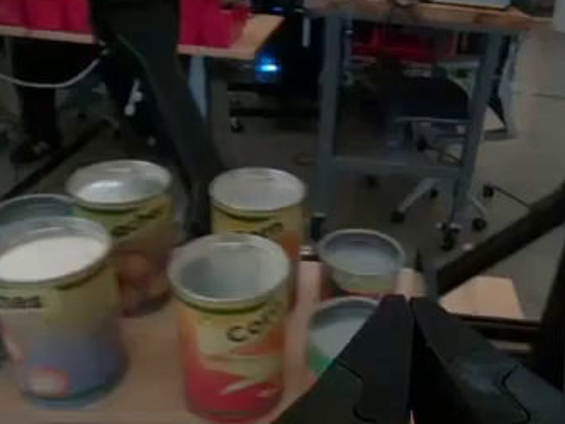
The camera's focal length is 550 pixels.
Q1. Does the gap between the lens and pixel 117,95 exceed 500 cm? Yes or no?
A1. No

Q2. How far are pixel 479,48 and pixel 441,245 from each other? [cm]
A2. 83.8 cm

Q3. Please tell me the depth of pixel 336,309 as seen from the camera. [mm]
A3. 349 mm

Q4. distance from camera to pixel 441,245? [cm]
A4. 233.6 cm

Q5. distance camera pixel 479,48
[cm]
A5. 197.0 cm

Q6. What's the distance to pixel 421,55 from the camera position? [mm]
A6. 2799 mm

